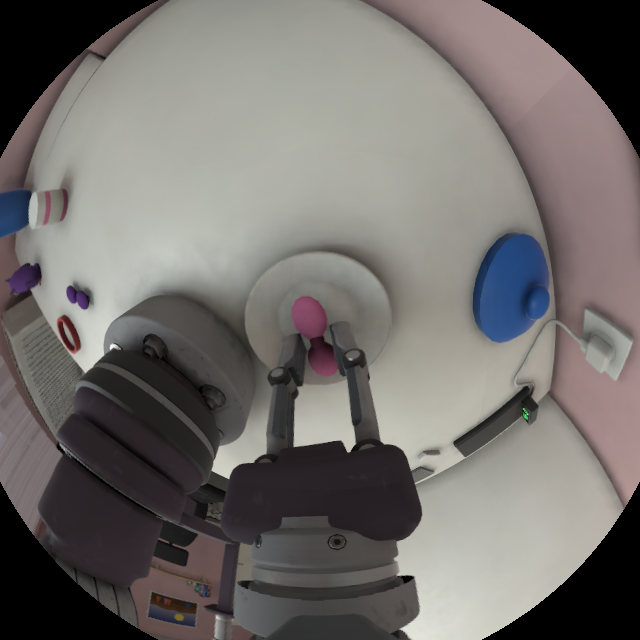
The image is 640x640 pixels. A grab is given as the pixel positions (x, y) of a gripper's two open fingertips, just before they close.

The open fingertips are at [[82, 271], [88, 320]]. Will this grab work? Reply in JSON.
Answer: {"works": true}

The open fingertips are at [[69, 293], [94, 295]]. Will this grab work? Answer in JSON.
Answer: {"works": true}

